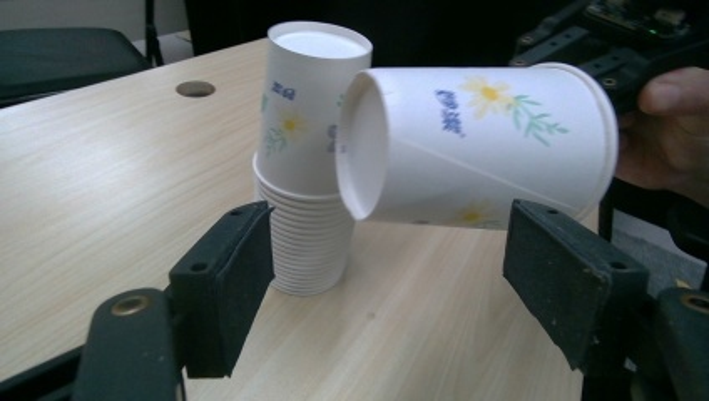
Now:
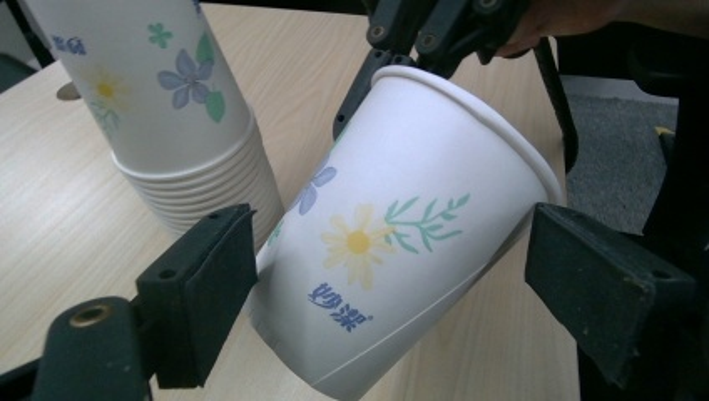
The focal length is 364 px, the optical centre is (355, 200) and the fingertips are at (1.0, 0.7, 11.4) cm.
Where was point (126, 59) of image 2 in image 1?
[316, 111]
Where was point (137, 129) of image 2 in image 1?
[293, 157]
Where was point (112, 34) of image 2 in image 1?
[318, 93]
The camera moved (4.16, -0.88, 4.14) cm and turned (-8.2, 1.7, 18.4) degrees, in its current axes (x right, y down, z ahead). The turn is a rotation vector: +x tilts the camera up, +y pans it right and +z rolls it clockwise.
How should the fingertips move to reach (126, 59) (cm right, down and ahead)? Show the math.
Match in image 1: (316, 111)
Lens distortion: small
With the camera's turn undone = (316, 111) rotated by (8.2, -1.7, -18.4) degrees = (267, 74)
Parallax in x = 267 − 126 = 141 px
Pixels from centre = 267 − 355 = -88 px
Depth = (focal length × move right − pixels from centre × move ahead) ÷ parallax = (364 × 4.16 − (-88) × 4.14) ÷ 141 = (1514.24 − (-364.32)) ÷ 141 = 1878.56 ÷ 141 = 13.3 cm
Right of the camera = (x − centre x) × depth ÷ focal length = (126 − 355) × 13.3 ÷ 364 = -8.4 cm
Down from the camera = (y − centre y) × depth ÷ focal length = (59 − 200) × 13.3 ÷ 364 = -5.2 cm
Offset = (right, down, depth) − fingertips = (-8.4, -5.2, 13.3) − (1.0, 0.7, 11.4) = (-9.4, -5.9, 1.9) cm
Would closing now pinch that exact spot? no
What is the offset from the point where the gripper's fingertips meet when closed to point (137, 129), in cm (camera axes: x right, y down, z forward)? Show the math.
Match in image 1: (293, 157)
Lens distortion: small
With the camera's turn undone = (293, 157) rotated by (8.2, -1.7, -18.4) degrees = (261, 128)
Parallax in x = 261 − 137 = 124 px
Pixels from centre = 261 − 355 = -94 px
Depth = (focal length × move right − pixels from centre × move ahead) ÷ parallax = (364 × 4.16 − (-94) × 4.14) ÷ 124 = (1514.24 − (-389.16)) ÷ 124 = 1903.4 ÷ 124 = 15.4 cm
Right of the camera = (x − centre x) × depth ÷ focal length = (137 − 355) × 15.4 ÷ 364 = -9.2 cm
Down from the camera = (y − centre y) × depth ÷ focal length = (129 − 200) × 15.4 ÷ 364 = -3.0 cm
Offset = (right, down, depth) − fingertips = (-9.2, -3.0, 15.4) − (1.0, 0.7, 11.4) = (-10.2, -3.7, 4.0) cm
Would closing now pinch that exact spot? no
